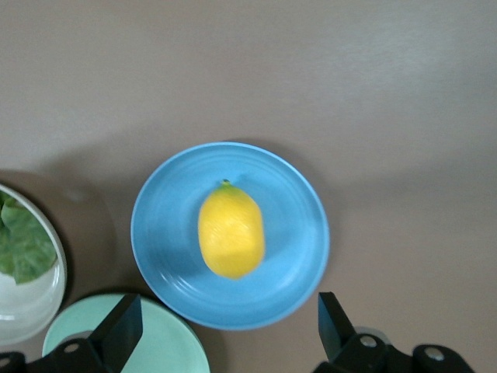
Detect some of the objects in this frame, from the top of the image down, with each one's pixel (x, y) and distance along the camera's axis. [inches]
blue plate: [164, 233]; 12.4 in
yellow lemon: [231, 242]; 10.0 in
green lettuce leaf: [27, 252]; 13.4 in
white bowl: [26, 309]; 14.0 in
light green plate: [167, 343]; 13.7 in

